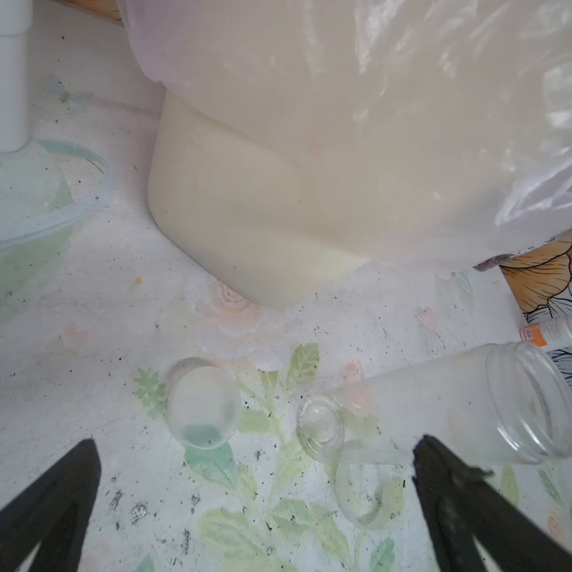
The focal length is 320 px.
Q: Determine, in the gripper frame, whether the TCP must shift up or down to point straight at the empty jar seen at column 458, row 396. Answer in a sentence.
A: It's down.
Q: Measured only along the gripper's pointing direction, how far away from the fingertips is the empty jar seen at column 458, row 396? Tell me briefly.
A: Roughly 6.1 cm ahead of the tips.
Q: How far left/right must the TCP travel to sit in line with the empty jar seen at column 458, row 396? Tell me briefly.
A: Probably 10.3 cm to the right.
